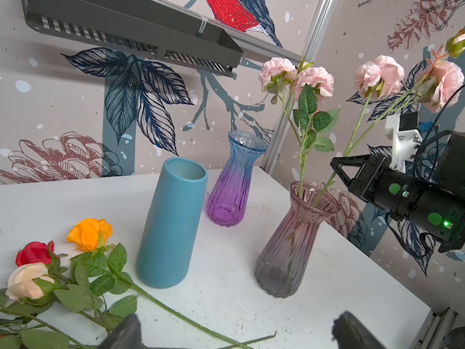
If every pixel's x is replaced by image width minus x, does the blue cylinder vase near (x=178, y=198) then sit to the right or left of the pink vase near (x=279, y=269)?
right
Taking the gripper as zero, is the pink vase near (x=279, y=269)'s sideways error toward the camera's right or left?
right
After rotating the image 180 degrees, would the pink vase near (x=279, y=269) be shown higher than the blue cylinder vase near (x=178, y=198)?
yes
